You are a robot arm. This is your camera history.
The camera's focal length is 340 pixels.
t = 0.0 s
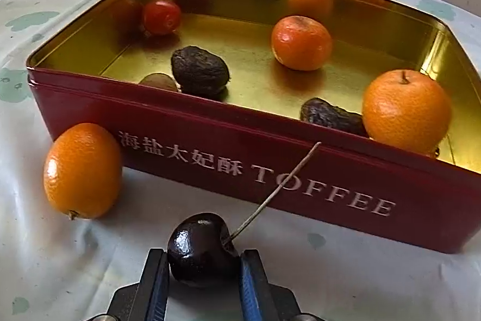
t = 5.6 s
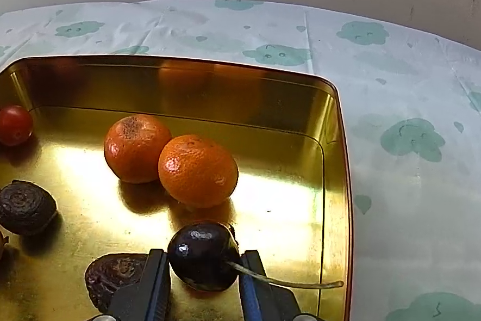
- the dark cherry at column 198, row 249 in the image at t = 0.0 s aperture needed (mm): 24
